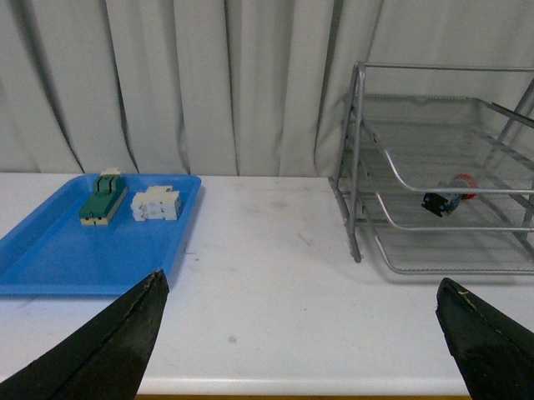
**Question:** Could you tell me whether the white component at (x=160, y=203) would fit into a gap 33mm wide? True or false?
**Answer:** False

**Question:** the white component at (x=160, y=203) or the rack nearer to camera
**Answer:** white component

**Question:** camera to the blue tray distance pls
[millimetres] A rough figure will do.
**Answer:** 515

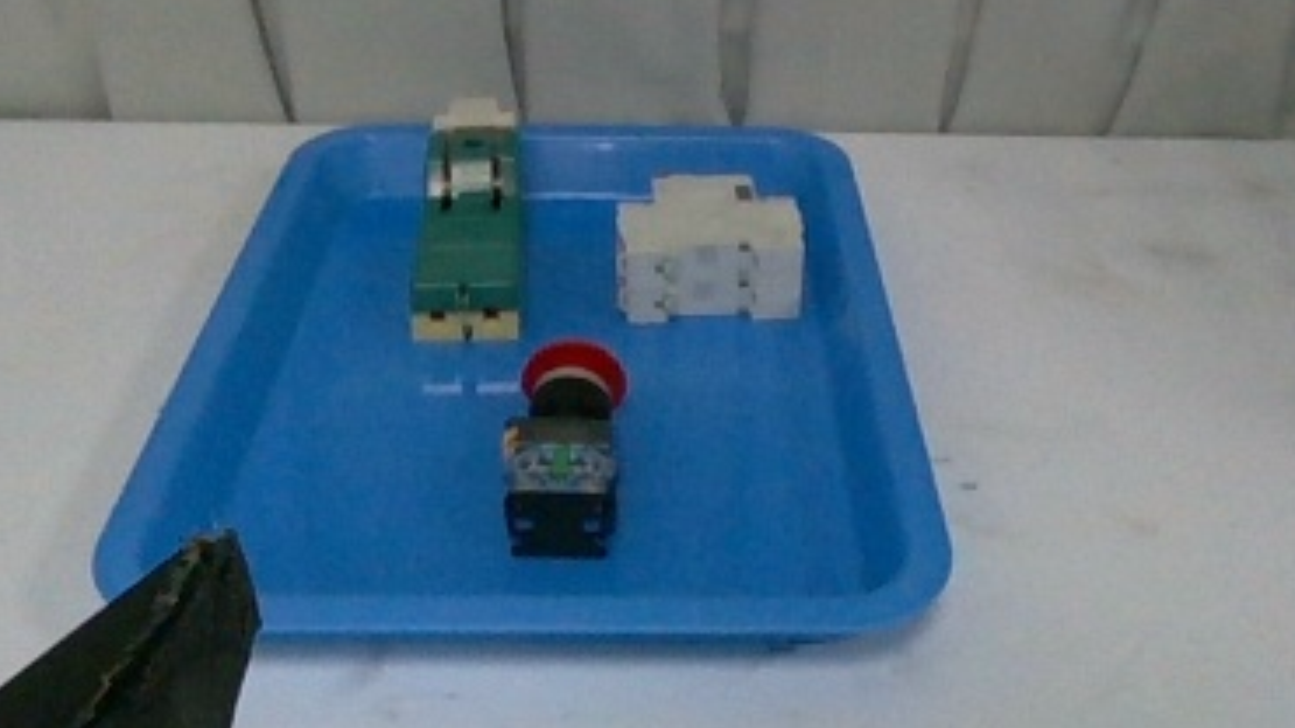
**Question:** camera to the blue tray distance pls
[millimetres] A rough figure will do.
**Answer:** 529

